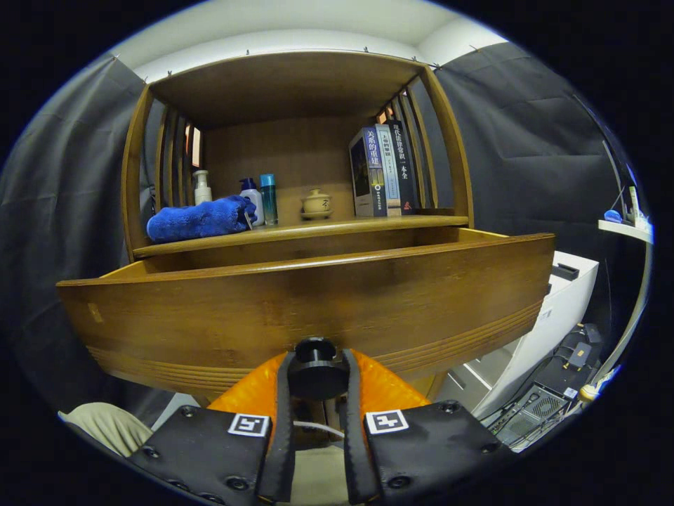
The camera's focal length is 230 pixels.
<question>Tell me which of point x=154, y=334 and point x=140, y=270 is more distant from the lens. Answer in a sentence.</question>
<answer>My answer is point x=140, y=270.</answer>
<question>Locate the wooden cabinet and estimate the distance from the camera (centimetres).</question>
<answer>x=298, y=140, 66.0 cm</answer>
